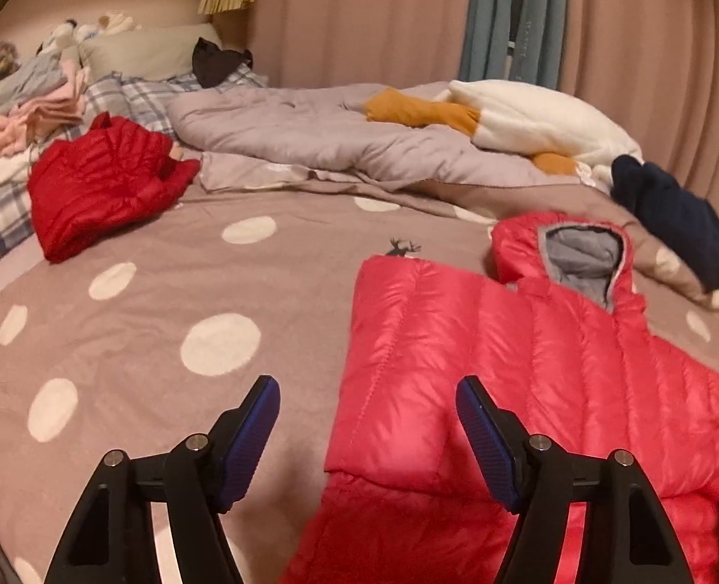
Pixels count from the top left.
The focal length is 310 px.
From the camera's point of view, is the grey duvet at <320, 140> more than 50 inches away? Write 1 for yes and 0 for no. 0
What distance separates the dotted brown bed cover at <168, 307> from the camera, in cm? 26.1 centimetres
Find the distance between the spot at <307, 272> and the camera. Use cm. 31.3 centimetres
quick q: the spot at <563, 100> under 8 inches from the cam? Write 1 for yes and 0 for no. 0
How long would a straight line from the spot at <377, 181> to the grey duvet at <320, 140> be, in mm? 171 millimetres
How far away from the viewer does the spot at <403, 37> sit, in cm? 94.8 centimetres
